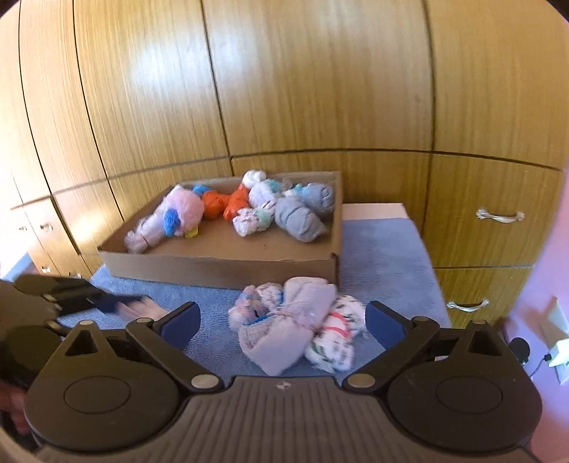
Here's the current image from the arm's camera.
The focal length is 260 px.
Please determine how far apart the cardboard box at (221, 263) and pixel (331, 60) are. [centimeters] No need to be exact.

29cm

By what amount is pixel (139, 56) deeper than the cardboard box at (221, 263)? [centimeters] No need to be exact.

7cm

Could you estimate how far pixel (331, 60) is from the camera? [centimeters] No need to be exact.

28cm

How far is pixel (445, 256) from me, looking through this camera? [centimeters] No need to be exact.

41cm

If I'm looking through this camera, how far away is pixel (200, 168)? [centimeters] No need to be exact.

42cm

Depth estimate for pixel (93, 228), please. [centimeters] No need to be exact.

57cm

